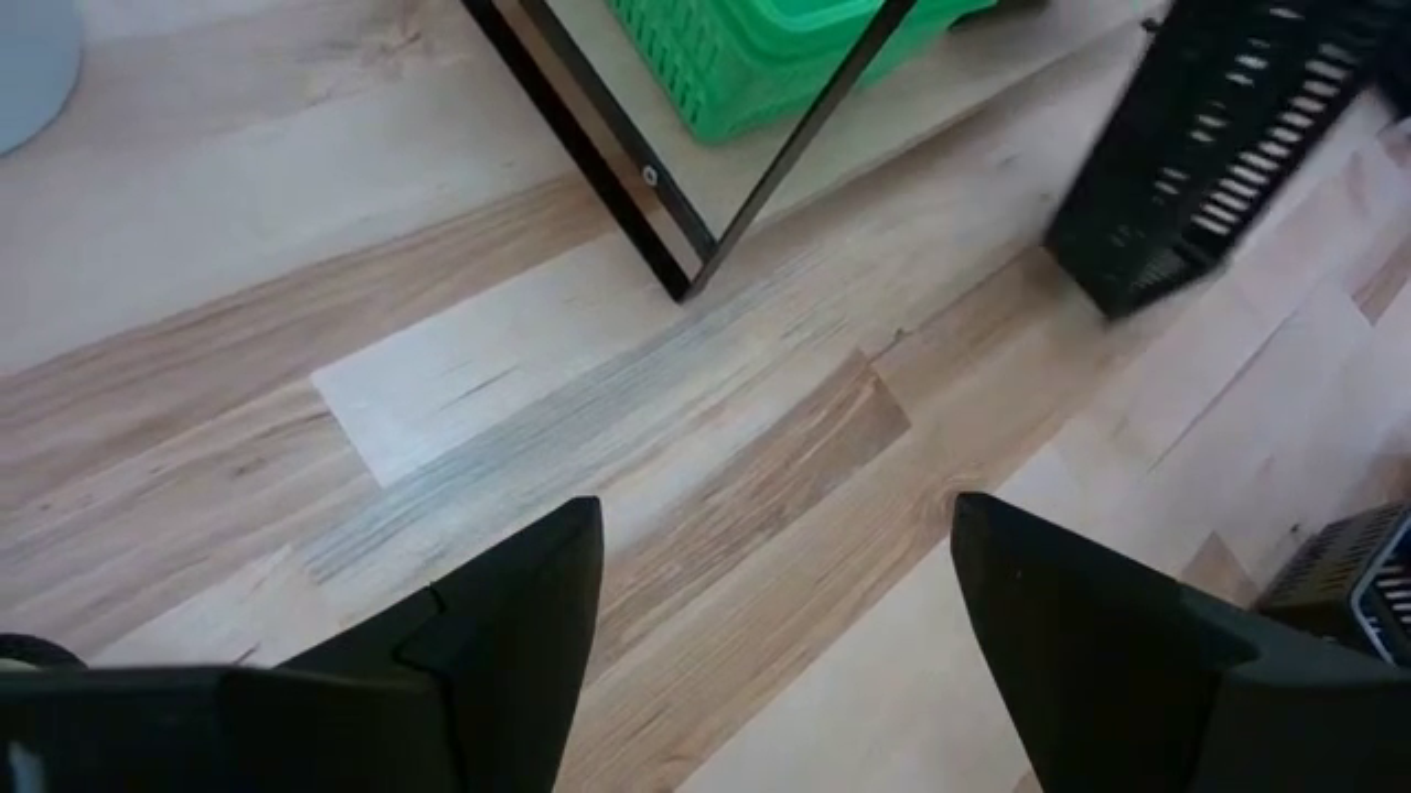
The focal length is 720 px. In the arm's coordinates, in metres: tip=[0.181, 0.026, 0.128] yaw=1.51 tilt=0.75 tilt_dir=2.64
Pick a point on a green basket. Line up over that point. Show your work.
Green basket: at (741, 56)
Spot straight below the gripper: (583, 587)
Offset right in the image ~ 0.016 m
Offset up in the image ~ 0.138 m
Image right, in the arm's axes = (cos(yaw), sin(yaw)) = (cos(1.51), sin(1.51)) = (0.061, 0.998)
Image up, in the arm's axes = (-sin(yaw), cos(yaw)) = (-0.998, 0.061)
Move = offset right * image right + offset up * image up = 0.016 * (0.061, 0.998) + 0.138 * (-0.998, 0.061) = (-0.137, 0.024) m
Goal = tip + move = (0.181, 0.026) + (-0.137, 0.024) = (0.044, 0.050) m
Length of the move = sqrt((-0.137)**2 + 0.024**2) = 0.139 m
Lined up before the move (within 0.02 m)? 0.139 >= 0.02, so no
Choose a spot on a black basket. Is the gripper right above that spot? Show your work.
Black basket: at (1257, 69)
Spot straight below the gripper: (583, 587)
Offset right in the image ~ 0.211 m
Offset up in the image ~ 0.180 m
Image right, in the arm's axes = (cos(yaw), sin(yaw)) = (cos(1.51), sin(1.51)) = (0.061, 0.998)
Image up, in the arm's axes = (-sin(yaw), cos(yaw)) = (-0.998, 0.061)
Move = offset right * image right + offset up * image up = 0.211 * (0.061, 0.998) + 0.180 * (-0.998, 0.061) = (-0.167, 0.222) m
Goal = tip + move = (0.181, 0.026) + (-0.167, 0.222) = (0.014, 0.248) m
Length of the move = sqrt((-0.167)**2 + 0.222**2) = 0.278 m
Lined up (within 0.02 m)? 0.278 >= 0.02, so no
